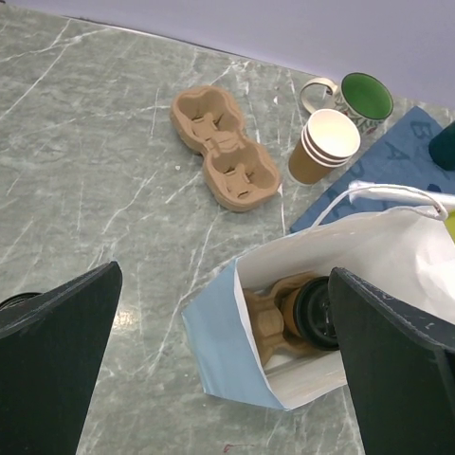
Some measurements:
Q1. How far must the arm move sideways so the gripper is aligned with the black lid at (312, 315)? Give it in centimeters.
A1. right by 9.1 centimeters

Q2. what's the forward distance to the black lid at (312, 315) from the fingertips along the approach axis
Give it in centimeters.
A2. 11.9 centimeters

